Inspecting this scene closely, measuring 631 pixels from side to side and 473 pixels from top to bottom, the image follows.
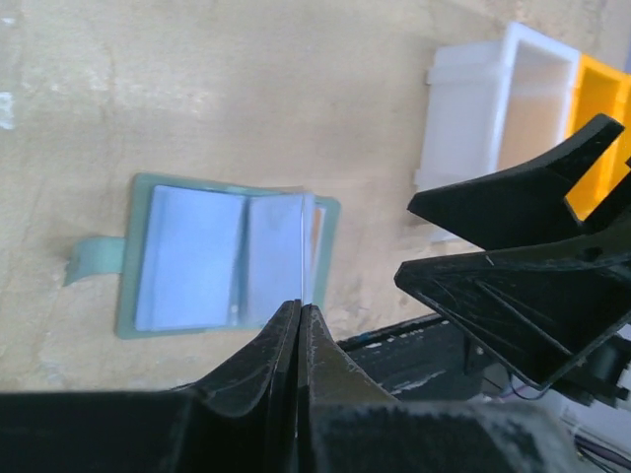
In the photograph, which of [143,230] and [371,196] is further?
[371,196]

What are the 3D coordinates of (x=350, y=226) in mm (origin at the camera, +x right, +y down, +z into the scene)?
(30, -9, 363)

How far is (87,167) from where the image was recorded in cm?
23.5

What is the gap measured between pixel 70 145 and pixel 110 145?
0.066ft

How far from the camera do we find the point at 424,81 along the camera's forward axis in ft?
1.236

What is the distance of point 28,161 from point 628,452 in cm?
92.1

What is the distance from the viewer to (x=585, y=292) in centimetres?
17.0

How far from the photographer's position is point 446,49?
1.189ft

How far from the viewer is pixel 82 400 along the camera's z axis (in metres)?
0.033

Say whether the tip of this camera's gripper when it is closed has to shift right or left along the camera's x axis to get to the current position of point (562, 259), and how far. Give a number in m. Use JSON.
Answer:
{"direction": "right", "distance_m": 0.103}

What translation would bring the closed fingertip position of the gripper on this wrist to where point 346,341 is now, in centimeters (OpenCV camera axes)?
(3.4, 7.2, 24.5)

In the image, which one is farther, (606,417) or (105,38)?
(606,417)

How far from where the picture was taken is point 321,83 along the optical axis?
0.314m

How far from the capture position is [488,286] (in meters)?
0.185

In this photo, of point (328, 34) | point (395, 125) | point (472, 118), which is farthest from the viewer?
point (395, 125)

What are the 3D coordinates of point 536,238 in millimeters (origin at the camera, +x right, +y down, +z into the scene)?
(136, 2, 257)

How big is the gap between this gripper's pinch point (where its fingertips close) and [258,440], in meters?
0.098

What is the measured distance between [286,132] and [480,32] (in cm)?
24.4

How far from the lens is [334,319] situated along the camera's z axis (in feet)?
1.235

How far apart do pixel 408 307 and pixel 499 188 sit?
21.6 centimetres

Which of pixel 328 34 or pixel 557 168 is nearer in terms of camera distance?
pixel 557 168

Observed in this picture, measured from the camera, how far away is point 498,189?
0.250 m

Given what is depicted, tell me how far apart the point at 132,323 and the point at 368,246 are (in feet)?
0.668

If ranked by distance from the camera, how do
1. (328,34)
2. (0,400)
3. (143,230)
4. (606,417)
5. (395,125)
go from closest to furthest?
(0,400)
(143,230)
(328,34)
(395,125)
(606,417)

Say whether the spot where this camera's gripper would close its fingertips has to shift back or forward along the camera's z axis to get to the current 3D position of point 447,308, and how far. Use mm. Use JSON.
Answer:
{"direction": "forward", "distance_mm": 49}

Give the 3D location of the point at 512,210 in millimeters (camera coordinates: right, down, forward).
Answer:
(119, -16, 254)

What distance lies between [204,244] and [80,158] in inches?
3.46
